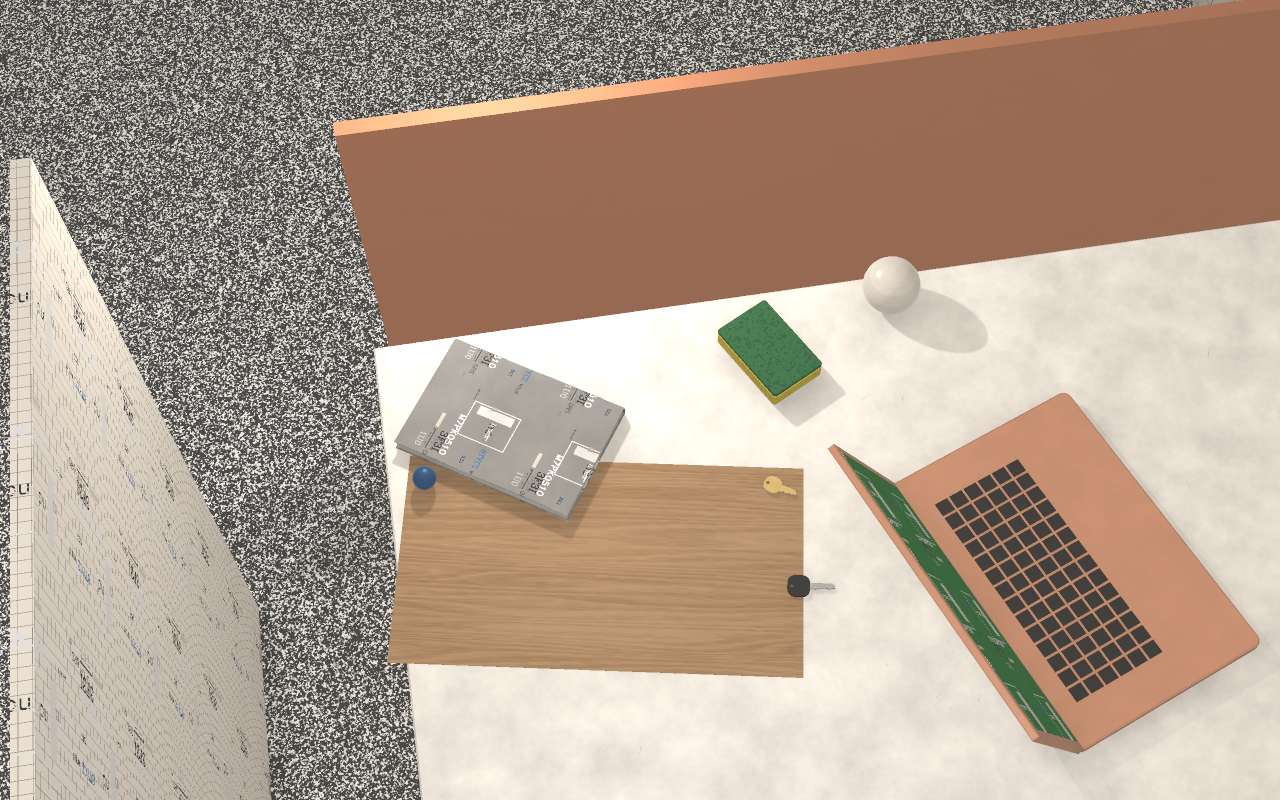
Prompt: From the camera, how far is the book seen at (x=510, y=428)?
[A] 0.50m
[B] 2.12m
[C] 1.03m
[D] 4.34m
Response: [B] 2.12m

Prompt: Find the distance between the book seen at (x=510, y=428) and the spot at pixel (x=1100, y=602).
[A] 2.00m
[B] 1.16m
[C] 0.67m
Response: [C] 0.67m

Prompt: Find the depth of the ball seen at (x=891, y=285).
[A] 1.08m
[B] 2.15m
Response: [B] 2.15m

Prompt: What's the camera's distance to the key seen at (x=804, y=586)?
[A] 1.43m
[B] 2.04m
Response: [B] 2.04m

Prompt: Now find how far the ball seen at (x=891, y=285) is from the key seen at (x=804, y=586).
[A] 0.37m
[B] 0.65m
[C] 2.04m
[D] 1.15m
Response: [A] 0.37m

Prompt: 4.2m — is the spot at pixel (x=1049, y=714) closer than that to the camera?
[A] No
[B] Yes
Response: [B] Yes

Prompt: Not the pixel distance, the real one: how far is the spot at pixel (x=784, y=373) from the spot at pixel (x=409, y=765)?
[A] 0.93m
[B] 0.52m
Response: [A] 0.93m

